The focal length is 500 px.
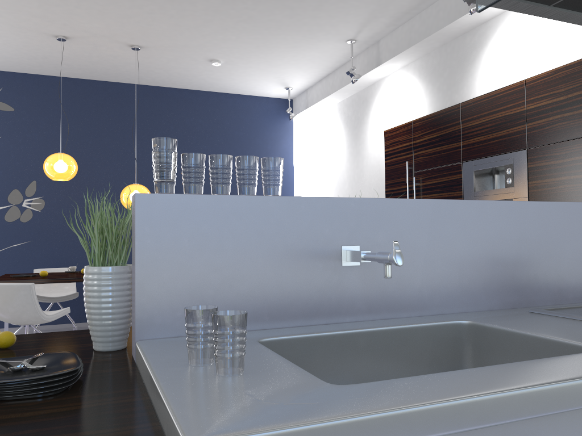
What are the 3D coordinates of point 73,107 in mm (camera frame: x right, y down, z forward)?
(-3116, -1580, 7206)

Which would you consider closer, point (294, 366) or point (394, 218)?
point (294, 366)

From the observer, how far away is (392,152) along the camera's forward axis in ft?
20.2

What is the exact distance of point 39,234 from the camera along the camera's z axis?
22.9 feet

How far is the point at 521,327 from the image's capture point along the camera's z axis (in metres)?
1.46

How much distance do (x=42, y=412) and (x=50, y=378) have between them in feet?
0.35

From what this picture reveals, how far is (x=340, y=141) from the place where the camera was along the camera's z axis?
754 cm

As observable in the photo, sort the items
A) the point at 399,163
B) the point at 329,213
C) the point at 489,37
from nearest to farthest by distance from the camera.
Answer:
1. the point at 329,213
2. the point at 489,37
3. the point at 399,163

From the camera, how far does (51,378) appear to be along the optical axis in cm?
104

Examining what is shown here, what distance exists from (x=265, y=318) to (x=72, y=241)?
642cm

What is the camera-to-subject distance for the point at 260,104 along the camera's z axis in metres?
8.28

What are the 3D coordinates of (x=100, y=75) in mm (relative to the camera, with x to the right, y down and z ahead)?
(-2693, -2019, 7119)

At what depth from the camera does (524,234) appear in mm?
1860

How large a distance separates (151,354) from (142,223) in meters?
0.36

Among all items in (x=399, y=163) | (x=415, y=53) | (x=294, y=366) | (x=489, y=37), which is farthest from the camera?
(x=399, y=163)

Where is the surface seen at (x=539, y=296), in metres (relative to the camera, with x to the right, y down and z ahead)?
(0.92, 0.29, 1.87)

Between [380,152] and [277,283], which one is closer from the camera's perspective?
[277,283]

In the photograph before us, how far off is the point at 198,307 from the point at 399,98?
18.0 feet

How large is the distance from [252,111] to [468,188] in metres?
4.31

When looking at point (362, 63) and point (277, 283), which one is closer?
point (277, 283)

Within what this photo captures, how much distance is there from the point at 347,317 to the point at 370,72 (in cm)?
519

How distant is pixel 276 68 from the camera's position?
6.95 meters

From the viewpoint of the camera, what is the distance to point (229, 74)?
714 centimetres
